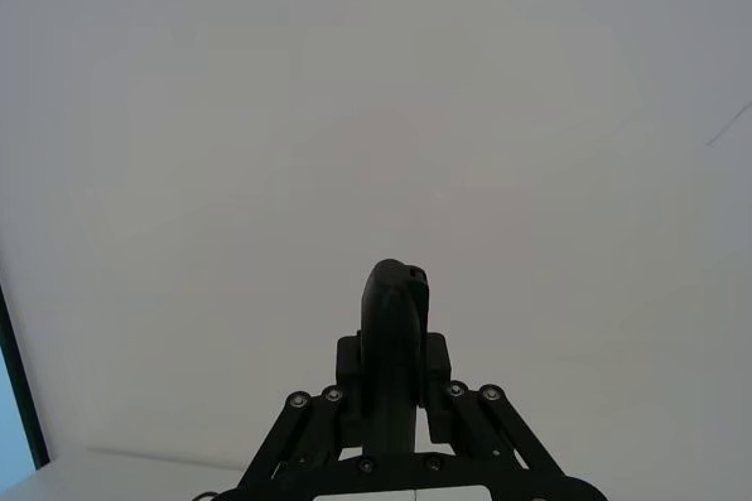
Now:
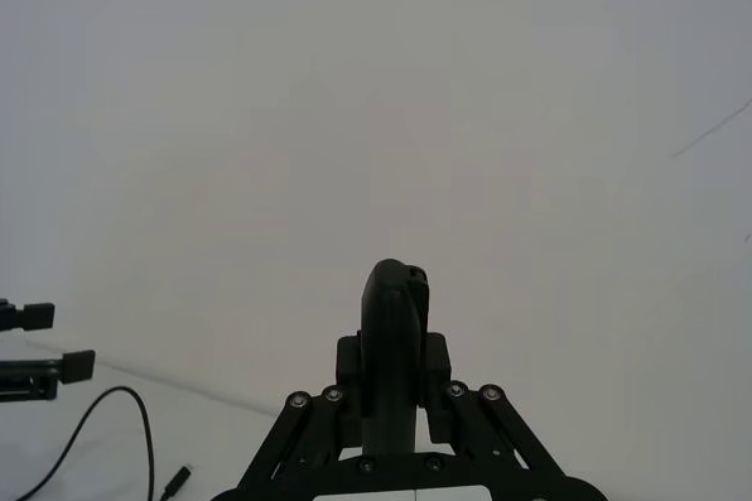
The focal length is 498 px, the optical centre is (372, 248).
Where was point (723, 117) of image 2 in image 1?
[749, 103]
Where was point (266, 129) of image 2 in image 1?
[282, 201]
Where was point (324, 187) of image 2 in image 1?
[349, 247]
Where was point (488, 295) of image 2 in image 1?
[538, 327]
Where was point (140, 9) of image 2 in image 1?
[142, 110]
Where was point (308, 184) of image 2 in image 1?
[333, 247]
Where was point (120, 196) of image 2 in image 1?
[153, 290]
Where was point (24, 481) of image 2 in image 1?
out of view
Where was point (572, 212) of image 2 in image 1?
[608, 228]
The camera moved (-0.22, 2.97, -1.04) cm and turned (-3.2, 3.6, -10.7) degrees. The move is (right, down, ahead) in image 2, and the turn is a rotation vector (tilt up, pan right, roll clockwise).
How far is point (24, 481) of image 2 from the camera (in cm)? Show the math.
Match in image 1: out of view, so can't triangulate
Depth ~ 49.5 cm
